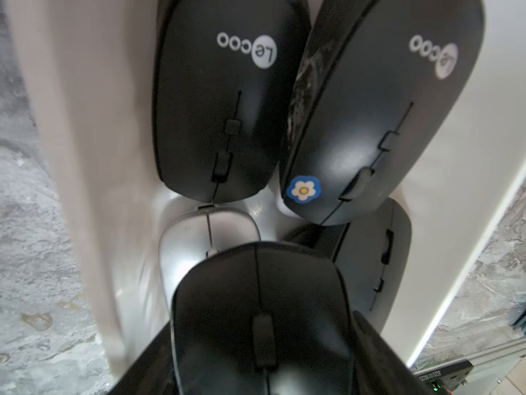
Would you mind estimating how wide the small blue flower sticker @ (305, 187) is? 1.3 centimetres.
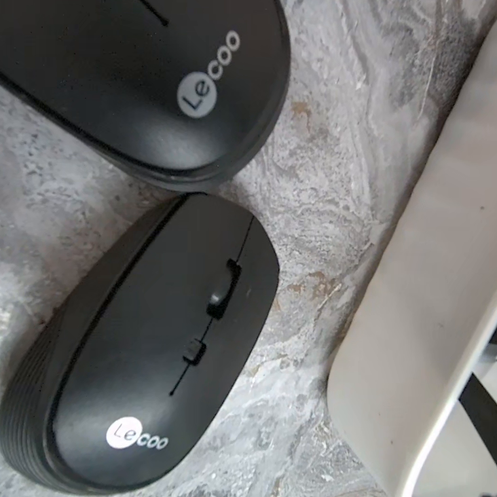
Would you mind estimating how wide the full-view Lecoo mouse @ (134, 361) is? 5.6 centimetres.
